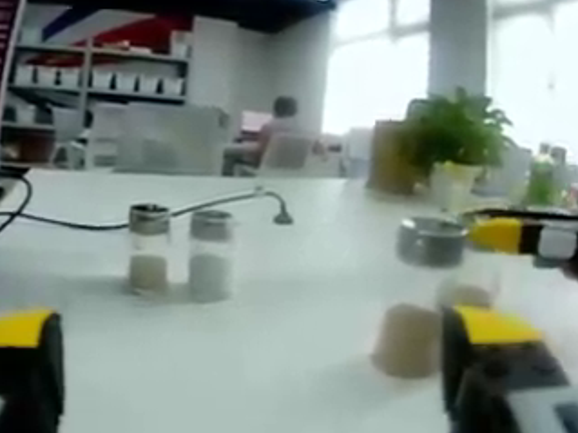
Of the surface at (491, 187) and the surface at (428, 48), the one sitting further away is the surface at (428, 48).
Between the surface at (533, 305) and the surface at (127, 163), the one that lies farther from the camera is the surface at (127, 163).
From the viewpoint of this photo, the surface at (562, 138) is 2.1 meters away.
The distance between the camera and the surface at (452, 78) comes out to 2.8 meters.
